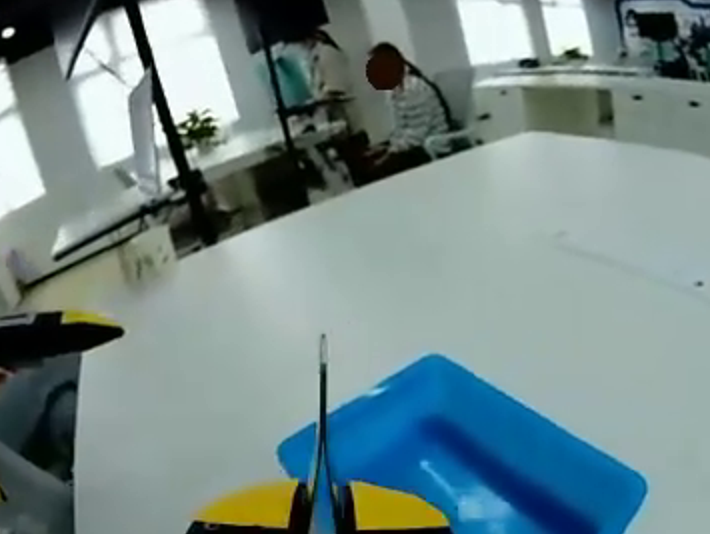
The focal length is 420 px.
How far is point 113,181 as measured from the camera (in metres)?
3.73

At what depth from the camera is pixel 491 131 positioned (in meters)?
3.15

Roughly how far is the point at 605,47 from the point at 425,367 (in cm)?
749.6

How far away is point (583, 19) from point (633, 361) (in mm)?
7252

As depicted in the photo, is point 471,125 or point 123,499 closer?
point 123,499

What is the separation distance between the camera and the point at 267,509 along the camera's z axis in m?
0.08

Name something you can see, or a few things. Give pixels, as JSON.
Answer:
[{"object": "tweezers", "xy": [323, 423]}]

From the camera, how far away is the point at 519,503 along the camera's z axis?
0.20 meters

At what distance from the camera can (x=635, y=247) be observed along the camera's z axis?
1.401ft

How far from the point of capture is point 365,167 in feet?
7.86

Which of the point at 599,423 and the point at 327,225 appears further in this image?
the point at 327,225

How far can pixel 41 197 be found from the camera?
3.37 metres

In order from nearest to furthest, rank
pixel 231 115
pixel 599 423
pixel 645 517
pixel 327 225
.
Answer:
pixel 645 517 → pixel 599 423 → pixel 327 225 → pixel 231 115

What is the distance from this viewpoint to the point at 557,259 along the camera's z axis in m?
0.45

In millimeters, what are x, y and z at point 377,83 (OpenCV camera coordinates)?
(131, -981, 2095)

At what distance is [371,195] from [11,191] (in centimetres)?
427.4

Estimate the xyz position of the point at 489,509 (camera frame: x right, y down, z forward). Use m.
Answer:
(0.080, 0.138, 0.205)

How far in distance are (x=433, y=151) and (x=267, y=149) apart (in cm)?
85.8
